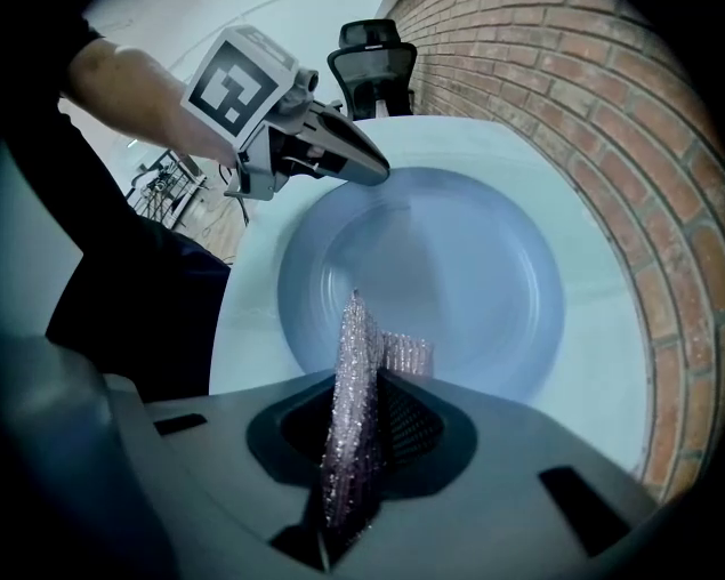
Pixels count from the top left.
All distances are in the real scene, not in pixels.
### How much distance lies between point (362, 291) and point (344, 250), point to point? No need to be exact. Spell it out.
five centimetres

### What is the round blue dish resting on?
The round blue dish is on a pale table.

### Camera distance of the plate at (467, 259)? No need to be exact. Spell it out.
fifteen centimetres

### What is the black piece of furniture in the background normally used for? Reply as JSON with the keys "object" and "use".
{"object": "office chair", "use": "sitting on"}

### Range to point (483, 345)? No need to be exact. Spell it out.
twelve centimetres

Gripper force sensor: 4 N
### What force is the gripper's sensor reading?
4 N

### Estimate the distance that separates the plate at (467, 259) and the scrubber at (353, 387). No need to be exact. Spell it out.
fifteen centimetres

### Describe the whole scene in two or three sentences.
A gripper holds a sparkly, ribbed cloth-like item over a round blue plate on a pale table. On the left, a person in dark clothing has another gripper with a black and white square marker near the plate's rim. There is a brick wall on the right and a black office chair in the background.

